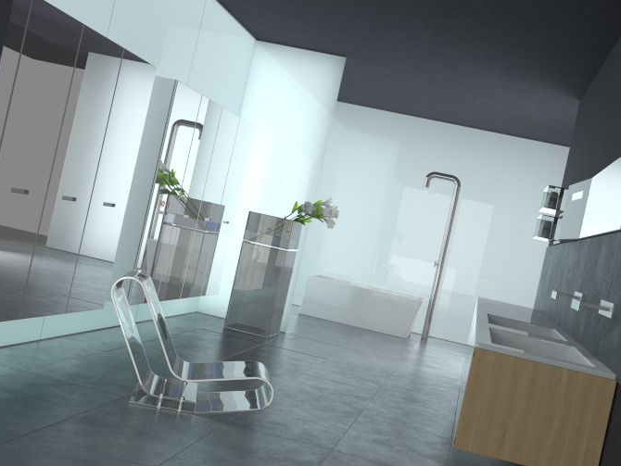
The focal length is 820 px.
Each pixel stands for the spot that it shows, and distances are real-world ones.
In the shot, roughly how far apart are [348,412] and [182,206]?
3.08 meters

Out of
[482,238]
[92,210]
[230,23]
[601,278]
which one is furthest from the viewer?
[482,238]

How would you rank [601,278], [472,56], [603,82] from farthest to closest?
[472,56] → [603,82] → [601,278]

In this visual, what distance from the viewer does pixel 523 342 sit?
532cm

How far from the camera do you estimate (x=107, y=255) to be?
7.37m

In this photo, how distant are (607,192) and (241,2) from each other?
5.26 meters

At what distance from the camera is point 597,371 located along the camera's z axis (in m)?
4.07

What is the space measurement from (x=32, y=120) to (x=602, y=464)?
168 inches

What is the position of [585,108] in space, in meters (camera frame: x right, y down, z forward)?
(3.19, -1.44, 9.32)

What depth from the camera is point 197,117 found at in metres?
8.70

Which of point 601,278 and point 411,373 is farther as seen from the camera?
point 411,373

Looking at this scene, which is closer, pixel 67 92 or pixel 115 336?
pixel 67 92

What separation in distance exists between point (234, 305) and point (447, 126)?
602 centimetres

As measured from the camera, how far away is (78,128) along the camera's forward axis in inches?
252

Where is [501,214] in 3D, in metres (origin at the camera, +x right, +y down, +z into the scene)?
(3.36, -0.33, 14.21)

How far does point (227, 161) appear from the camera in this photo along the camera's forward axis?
9.92 metres

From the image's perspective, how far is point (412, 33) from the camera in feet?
29.5

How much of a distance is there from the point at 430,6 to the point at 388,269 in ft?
24.0

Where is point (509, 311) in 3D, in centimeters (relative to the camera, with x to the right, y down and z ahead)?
(190, 76, 775)

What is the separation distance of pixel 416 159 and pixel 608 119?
25.3 ft

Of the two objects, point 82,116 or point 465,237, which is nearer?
point 82,116

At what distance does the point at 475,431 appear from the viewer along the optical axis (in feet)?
13.7

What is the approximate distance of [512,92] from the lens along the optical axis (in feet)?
35.3
